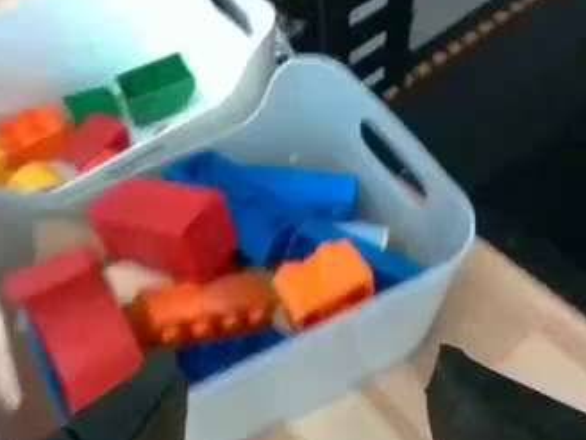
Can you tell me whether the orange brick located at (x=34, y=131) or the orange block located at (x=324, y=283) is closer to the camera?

orange block

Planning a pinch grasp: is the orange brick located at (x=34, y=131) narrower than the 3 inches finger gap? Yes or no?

yes

